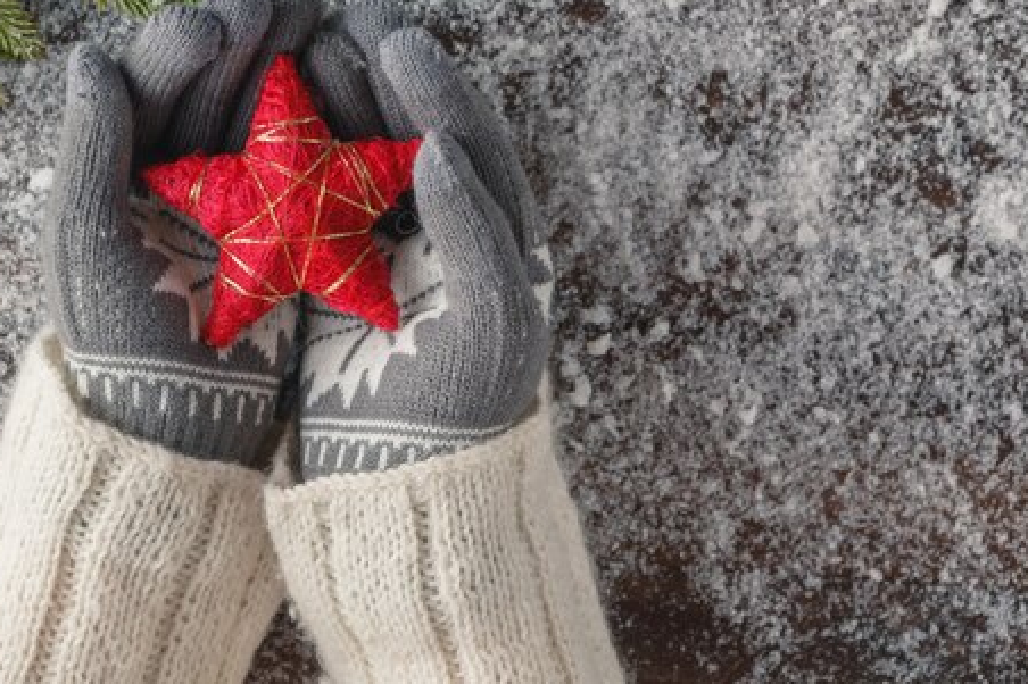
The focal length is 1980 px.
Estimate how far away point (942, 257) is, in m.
0.78
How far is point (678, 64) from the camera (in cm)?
78.3
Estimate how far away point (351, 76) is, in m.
0.76
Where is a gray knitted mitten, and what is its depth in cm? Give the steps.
Position in the image: (158, 248)
Opposite edges: (153, 439), (176, 12)
Apparent size = √((176 − 153)² + (439 − 12)²) = 428 px
True size ≈ 15.9 cm
Depth = focal length × true size / apparent size = 1980 × 15.9 / 428 = 73.6 cm
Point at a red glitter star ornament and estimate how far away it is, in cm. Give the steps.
Position in the image: (292, 210)
Opposite edges: (271, 64), (330, 305)
Apparent size = √((330 − 271)² + (305 − 64)²) = 248 px
True size ≈ 8.9 cm
Depth = focal length × true size / apparent size = 1980 × 8.9 / 248 = 71.1 cm
